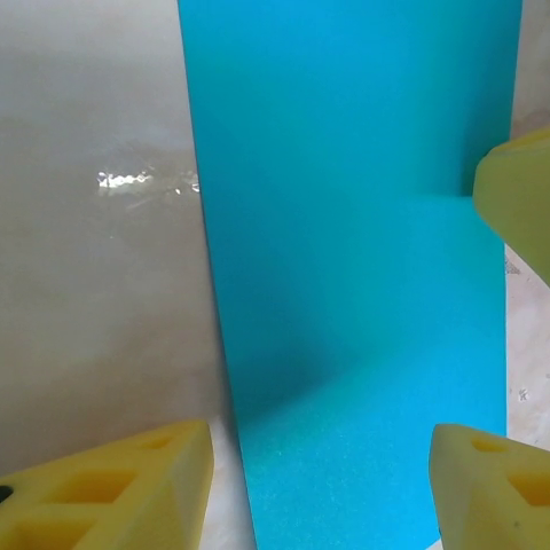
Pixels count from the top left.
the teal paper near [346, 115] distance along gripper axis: 3.8cm
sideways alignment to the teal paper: right by 0.5cm
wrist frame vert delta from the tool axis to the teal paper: up by 6.1cm
